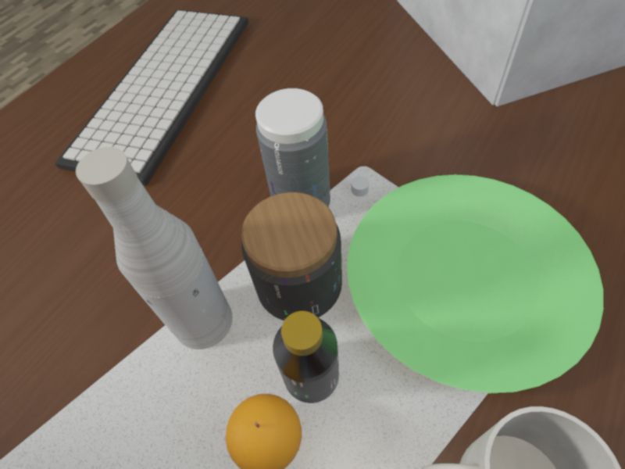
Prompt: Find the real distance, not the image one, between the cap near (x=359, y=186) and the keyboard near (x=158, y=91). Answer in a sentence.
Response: Measured point to point, the cap near (x=359, y=186) and the keyboard near (x=158, y=91) are 33.0 centimeters apart.

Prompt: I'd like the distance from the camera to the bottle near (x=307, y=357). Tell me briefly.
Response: The bottle near (x=307, y=357) sits 34.2 centimeters from the camera.

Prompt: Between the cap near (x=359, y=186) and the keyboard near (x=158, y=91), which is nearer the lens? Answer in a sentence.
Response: Of the two, the keyboard near (x=158, y=91) and the cap near (x=359, y=186), the one nearest the camera is the cap.

